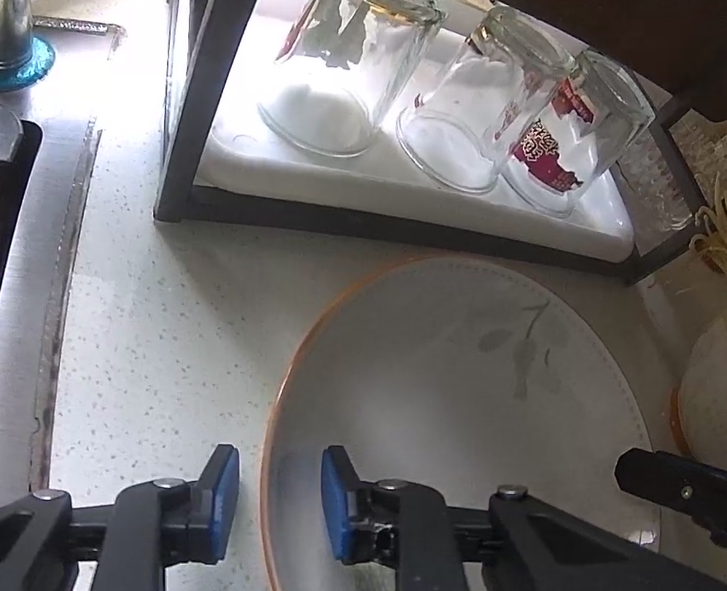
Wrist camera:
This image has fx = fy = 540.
- dist the pale speckled worktop at pixel column 152, row 341 to point column 507, row 349: 6 inches
- the pale speckled worktop at pixel column 152, row 341 distance from lens: 7 inches
- depth at point column 82, row 465: 6 inches
